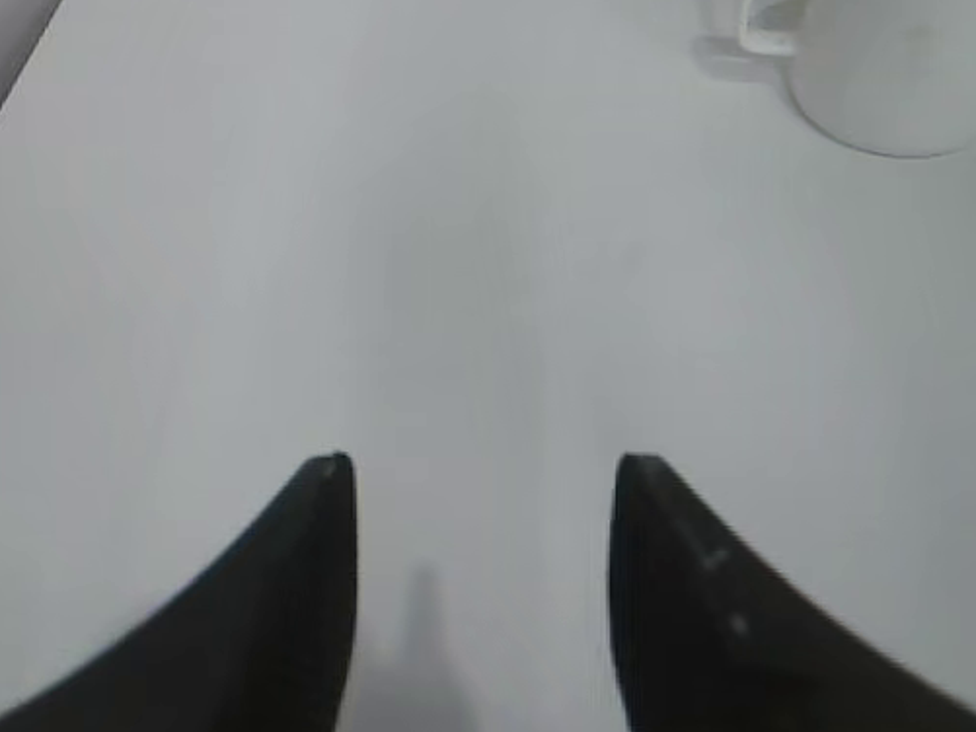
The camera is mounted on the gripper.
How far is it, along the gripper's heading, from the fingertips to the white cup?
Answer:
27.9 cm
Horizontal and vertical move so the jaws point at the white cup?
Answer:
17.1 cm to the right, 2.2 cm up
